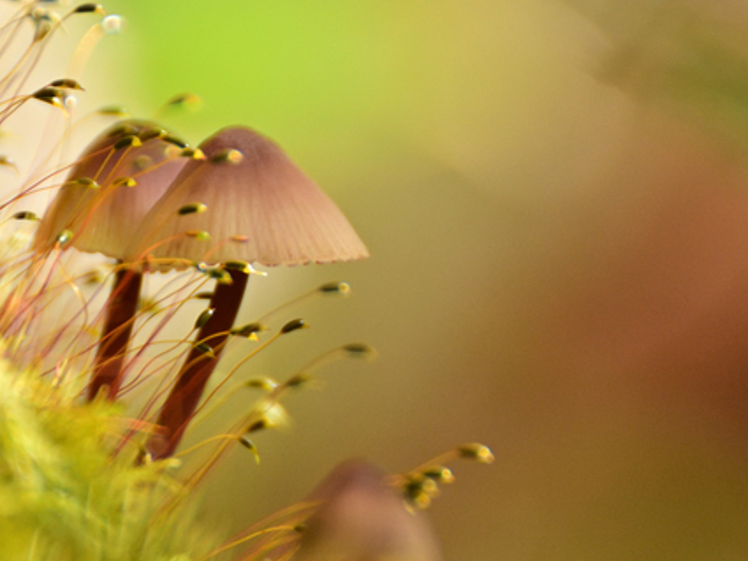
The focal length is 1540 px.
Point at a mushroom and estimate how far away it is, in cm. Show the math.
Location: (233, 243)
Edge pixels: (152, 454), (275, 146)
Size in the image = sqrt((275 - 152)^2 + (454 - 146)^2) = 332 px
Actual size: about 2.7 cm
Distance from the camera = focal length * actual size / size in the image = 1540 * 2.7 / 332 = 12.5 cm
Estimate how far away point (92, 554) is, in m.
0.090
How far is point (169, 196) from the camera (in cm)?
12.5
